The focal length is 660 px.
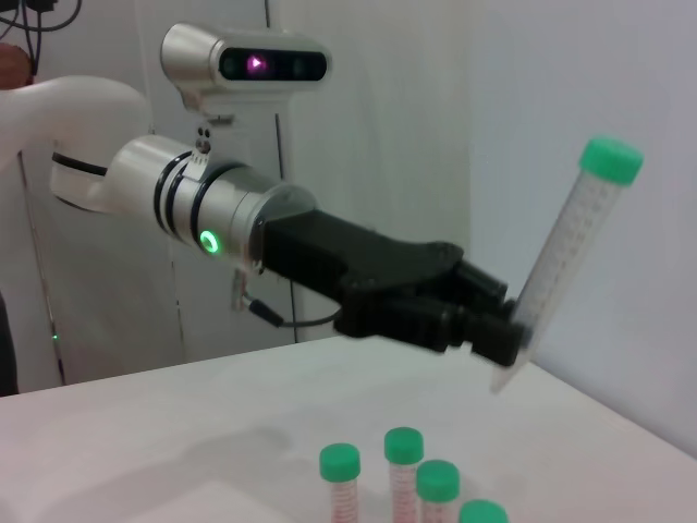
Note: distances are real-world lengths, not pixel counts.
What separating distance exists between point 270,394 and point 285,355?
0.106 metres

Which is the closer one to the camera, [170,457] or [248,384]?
[170,457]

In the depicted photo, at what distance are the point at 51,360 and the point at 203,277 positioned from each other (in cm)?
58.2

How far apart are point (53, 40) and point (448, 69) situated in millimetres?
1341

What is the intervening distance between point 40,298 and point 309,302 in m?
0.898

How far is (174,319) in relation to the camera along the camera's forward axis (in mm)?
2384

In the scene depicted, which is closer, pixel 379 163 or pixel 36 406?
pixel 36 406

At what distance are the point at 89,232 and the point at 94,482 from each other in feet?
5.896

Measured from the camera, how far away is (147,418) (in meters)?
0.665

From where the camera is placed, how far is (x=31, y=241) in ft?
7.098

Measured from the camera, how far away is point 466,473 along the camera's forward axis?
555mm

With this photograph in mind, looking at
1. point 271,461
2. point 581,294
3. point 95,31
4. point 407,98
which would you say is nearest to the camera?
point 271,461

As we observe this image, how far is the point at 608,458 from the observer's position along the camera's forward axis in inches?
22.52

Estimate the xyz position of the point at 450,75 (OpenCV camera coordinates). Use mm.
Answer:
(176, -350, 1234)

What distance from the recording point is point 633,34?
580 millimetres

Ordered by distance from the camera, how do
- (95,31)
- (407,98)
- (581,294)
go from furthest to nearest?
(95,31) > (407,98) > (581,294)

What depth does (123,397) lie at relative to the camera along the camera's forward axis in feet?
2.350

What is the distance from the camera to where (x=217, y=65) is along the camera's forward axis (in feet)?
0.995

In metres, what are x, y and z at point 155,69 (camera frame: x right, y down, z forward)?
(-0.632, -0.612, 2.094)

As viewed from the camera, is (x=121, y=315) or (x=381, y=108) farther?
(x=121, y=315)

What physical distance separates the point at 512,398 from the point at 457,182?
0.642m

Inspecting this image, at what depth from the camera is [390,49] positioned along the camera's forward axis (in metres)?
1.438

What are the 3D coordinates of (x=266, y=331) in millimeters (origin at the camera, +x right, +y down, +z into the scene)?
(-339, 260, 2497)
